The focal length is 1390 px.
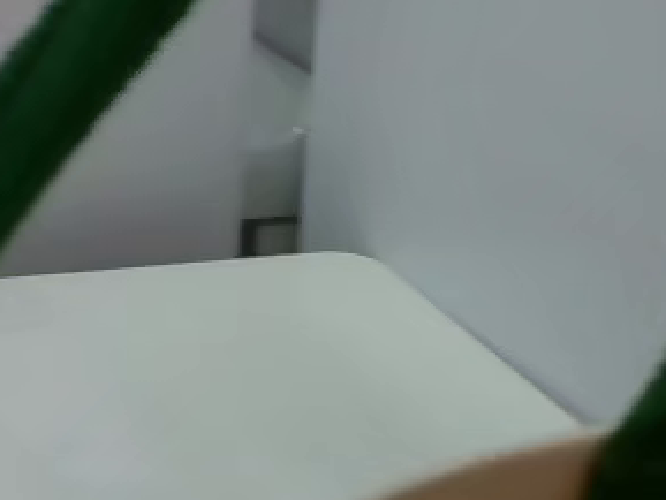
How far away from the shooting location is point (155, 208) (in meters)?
0.853

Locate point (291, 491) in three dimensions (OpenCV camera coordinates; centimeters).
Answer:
(-1.6, 9.7, 55.6)

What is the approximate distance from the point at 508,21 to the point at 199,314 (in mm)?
210

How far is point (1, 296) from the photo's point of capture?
72.3cm

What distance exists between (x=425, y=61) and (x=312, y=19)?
14.4cm

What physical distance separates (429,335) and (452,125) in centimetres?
11.0

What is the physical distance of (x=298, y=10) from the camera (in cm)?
90.2

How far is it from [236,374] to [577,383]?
0.159 m

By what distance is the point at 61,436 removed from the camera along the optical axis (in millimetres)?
583

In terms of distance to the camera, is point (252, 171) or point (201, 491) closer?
point (201, 491)

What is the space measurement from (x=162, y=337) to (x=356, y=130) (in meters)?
0.211

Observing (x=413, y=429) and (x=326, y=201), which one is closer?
(x=413, y=429)

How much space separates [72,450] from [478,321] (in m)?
0.249

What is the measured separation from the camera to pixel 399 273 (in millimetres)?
801

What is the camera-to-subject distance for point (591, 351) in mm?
648

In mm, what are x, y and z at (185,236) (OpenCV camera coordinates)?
(-92, -9, 871)

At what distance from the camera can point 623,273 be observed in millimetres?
621

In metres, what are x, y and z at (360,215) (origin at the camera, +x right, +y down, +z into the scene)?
(0.016, -0.021, 0.843)

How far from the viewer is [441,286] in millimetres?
765

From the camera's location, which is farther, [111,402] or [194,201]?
[194,201]

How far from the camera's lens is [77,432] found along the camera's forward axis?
58.9 centimetres
